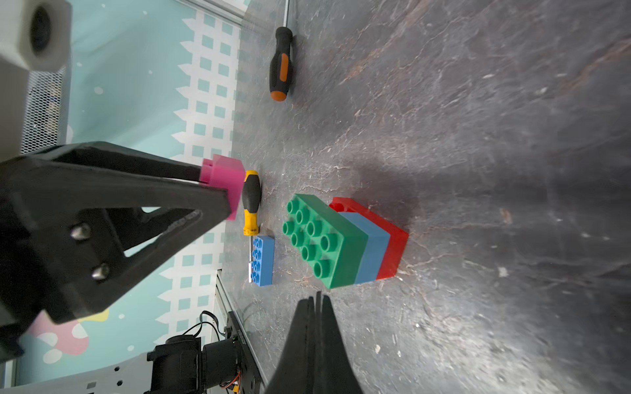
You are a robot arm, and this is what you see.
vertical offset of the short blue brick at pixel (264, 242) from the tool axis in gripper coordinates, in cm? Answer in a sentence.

In the end effector's frame, the vertical correction needed to align with the short blue brick at pixel (264, 242) is 11.4 cm down.

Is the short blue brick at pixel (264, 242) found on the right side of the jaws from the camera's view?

no

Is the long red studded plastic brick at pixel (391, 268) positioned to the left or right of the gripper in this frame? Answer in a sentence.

To center on the long red studded plastic brick at pixel (391, 268), the arm must translate right.

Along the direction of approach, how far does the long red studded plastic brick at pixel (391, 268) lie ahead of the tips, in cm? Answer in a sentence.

Along where the gripper points, the separation between its tips and the long red studded plastic brick at pixel (391, 268) is 4.5 cm.

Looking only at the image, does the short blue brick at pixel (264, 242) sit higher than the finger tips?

Yes.

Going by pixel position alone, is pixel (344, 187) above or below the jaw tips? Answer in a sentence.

In the shot, pixel (344, 187) is above the jaw tips.

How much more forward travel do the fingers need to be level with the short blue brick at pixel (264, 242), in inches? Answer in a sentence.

In the gripper's forward direction, the gap from the tips to the short blue brick at pixel (264, 242) measures 7.3 in.

